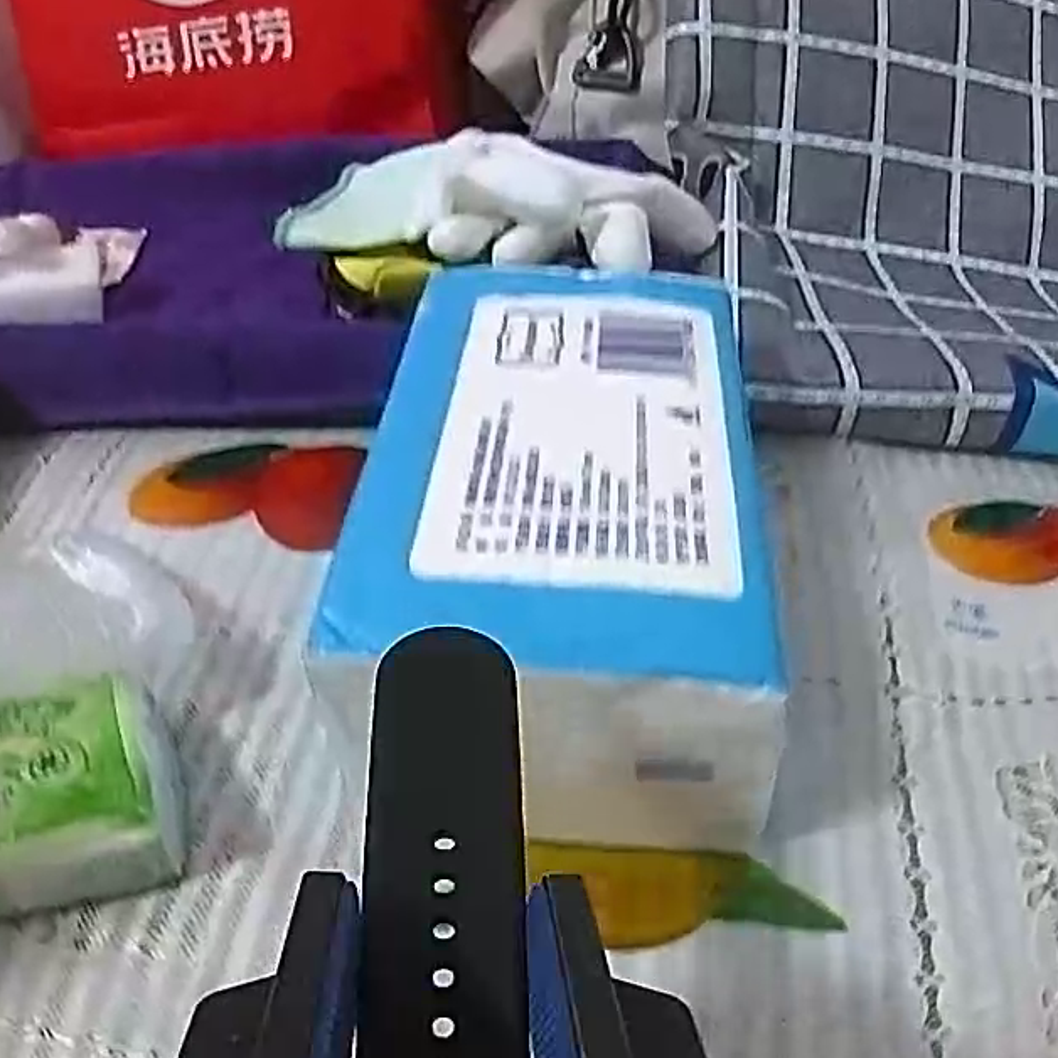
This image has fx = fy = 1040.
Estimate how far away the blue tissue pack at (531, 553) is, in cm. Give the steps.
True size ~ 8.5 cm
Edges: (337, 544), (770, 566)
Apparent size = sqrt((770 - 337)**2 + (566 - 544)**2) = 434 px
Distance = focal length * true size / apparent size = 1040 * 8.5 / 434 = 20.4 cm
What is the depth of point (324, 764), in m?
0.24
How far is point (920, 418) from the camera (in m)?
0.30
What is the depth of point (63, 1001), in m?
0.20
